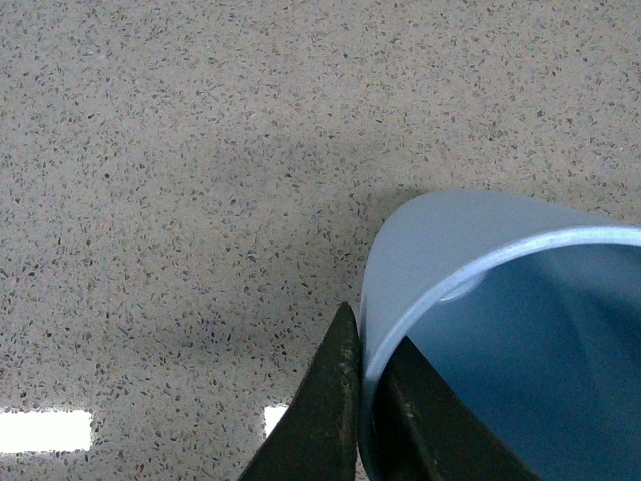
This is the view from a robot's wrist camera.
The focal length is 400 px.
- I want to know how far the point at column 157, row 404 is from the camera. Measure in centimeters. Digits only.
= 17.7
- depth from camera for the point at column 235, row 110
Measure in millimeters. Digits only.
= 201
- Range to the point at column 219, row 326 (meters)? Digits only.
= 0.182
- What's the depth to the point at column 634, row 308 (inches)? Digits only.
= 4.1
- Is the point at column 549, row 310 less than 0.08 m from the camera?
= No
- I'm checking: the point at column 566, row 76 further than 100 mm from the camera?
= Yes
